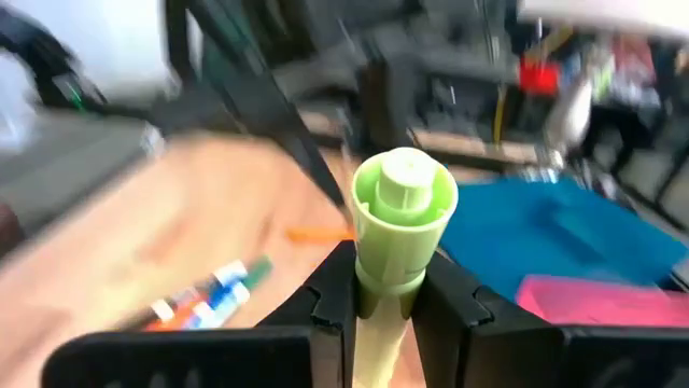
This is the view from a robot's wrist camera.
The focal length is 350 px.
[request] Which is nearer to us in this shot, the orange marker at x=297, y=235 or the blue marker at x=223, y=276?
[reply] the blue marker
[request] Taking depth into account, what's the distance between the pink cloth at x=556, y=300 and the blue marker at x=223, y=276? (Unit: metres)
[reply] 0.320 m
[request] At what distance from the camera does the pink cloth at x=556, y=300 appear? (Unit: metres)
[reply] 0.316 m
